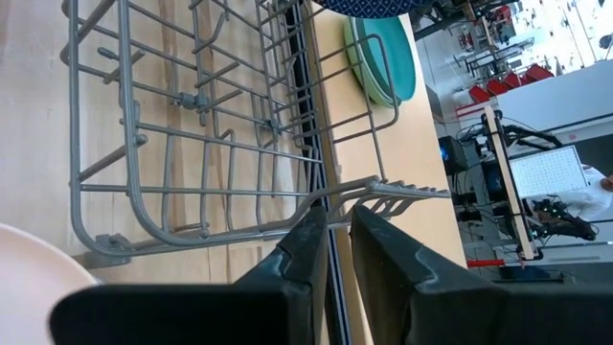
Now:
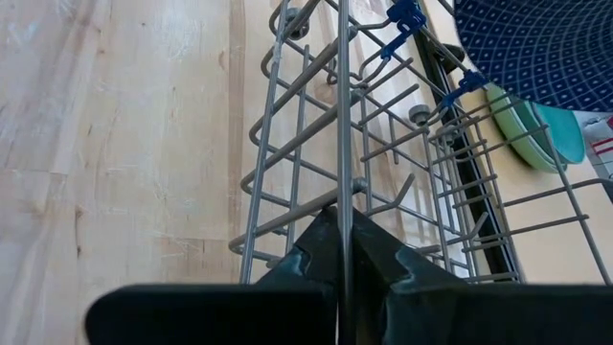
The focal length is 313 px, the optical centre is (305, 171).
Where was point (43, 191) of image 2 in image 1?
out of view
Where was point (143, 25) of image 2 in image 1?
out of view
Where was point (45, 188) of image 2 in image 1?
out of view
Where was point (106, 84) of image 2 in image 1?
out of view
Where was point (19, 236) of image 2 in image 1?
out of view
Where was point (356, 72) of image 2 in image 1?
out of view
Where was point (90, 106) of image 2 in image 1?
out of view
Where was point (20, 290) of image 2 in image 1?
out of view
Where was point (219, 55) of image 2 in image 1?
out of view
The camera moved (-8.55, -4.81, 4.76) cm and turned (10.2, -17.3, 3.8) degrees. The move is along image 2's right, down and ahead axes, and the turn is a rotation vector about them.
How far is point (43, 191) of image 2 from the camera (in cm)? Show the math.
Match in image 1: out of view, so can't triangulate
Estimated depth ≈ 15.3 cm
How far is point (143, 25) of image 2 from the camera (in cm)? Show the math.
Match in image 1: out of view, so can't triangulate
Estimated depth ≈ 22.4 cm
